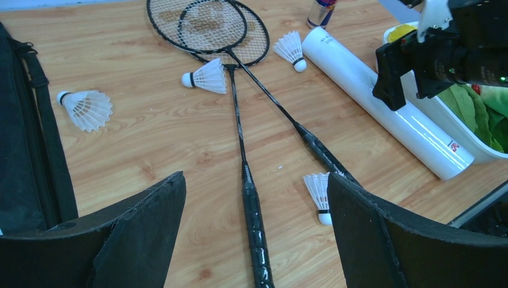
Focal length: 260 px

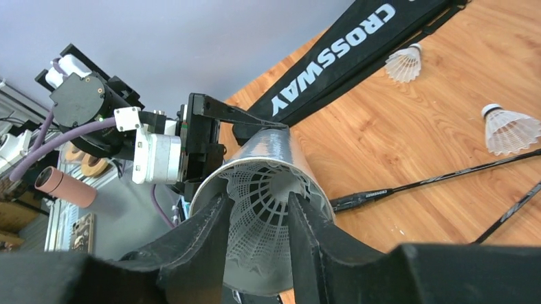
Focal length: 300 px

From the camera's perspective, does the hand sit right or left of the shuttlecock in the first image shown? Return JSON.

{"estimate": "right"}

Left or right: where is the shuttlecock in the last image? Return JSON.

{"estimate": "right"}

